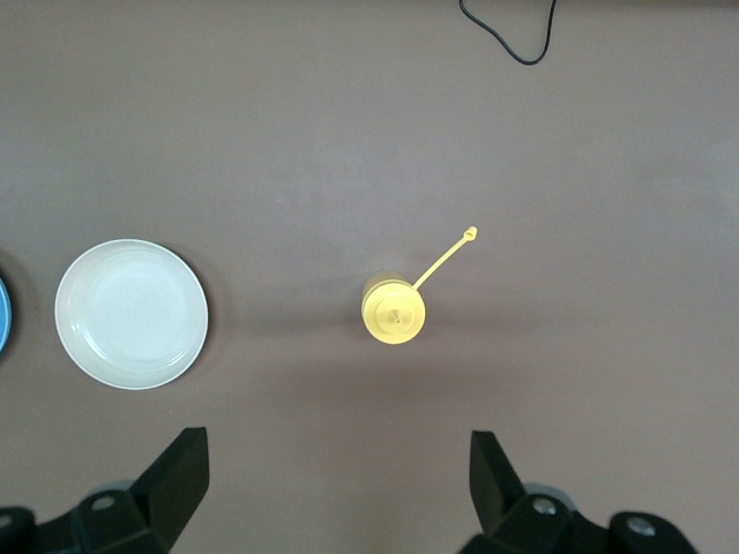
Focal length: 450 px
Input: how far apart pixel 669,359 and pixel 671,305
Measure in cm. Say it as you would aloud.
Output: Eight centimetres
Input: What depth would a depth sensor at the camera report for pixel 583,491? Measure in cm. Say it as you would aloud.
Output: Sixty-three centimetres
Input: Along the viewing direction, how far away is pixel 601,420? Measure in cm. Say it as you would aloud.
Output: Sixty-two centimetres
